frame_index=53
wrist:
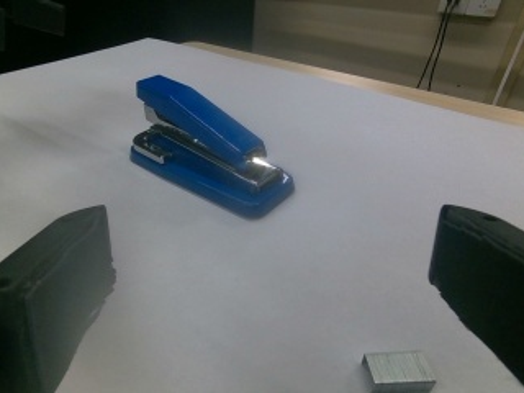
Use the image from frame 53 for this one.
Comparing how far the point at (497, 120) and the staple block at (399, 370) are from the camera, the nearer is the staple block at (399, 370).
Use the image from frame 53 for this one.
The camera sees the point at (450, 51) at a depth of 52 in.
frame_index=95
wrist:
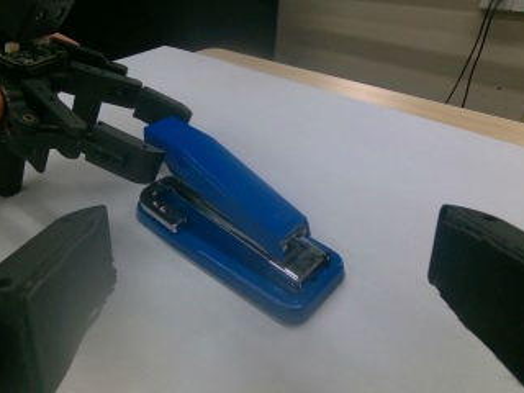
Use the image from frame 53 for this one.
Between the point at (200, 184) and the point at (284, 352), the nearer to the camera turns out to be the point at (284, 352).
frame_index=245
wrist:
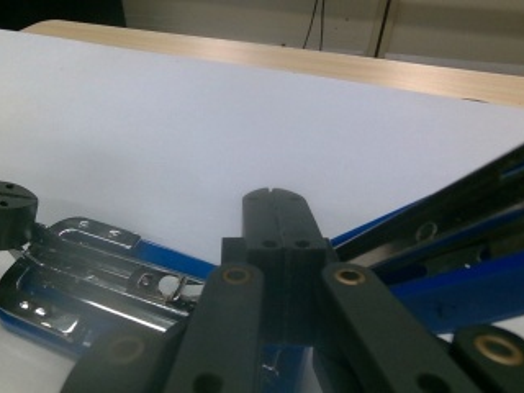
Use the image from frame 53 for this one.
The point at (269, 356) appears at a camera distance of 6 in.
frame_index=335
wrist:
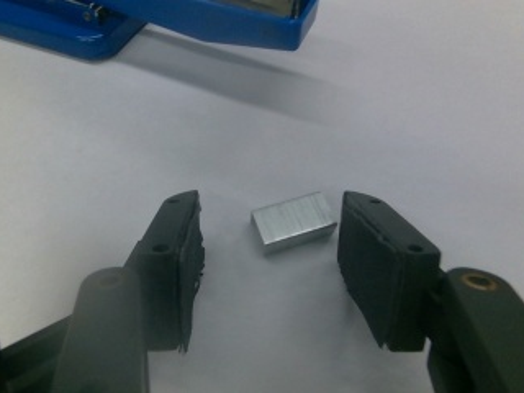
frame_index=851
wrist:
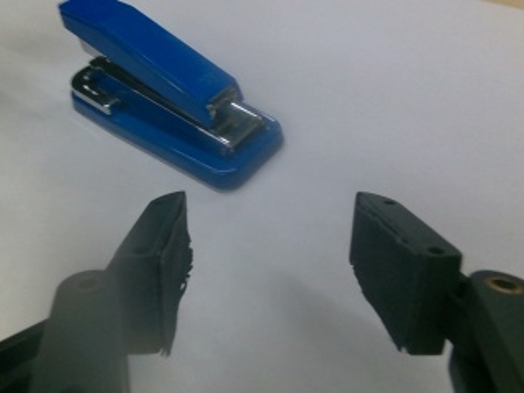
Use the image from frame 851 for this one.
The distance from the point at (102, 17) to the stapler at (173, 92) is 2 in.
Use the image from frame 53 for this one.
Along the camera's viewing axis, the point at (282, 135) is 13 in out.
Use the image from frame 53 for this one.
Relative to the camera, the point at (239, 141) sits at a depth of 9 in.
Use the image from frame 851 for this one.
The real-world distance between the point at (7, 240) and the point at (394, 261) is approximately 7 in.
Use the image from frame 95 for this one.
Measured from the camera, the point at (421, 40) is 52 in away.
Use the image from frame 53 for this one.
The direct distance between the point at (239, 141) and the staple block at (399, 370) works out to 6 in.
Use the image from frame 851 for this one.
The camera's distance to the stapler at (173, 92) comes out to 6 in.
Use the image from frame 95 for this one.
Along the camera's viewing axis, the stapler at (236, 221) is 7 in out.
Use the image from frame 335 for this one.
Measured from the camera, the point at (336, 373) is 4 in away.
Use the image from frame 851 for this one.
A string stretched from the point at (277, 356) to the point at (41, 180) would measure 6 in.
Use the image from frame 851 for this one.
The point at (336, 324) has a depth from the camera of 5 in.
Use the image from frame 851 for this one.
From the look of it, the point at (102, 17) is 7 in from the camera.
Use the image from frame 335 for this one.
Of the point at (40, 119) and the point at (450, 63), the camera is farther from the point at (450, 63).
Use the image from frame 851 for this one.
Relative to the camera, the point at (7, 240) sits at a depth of 6 in.
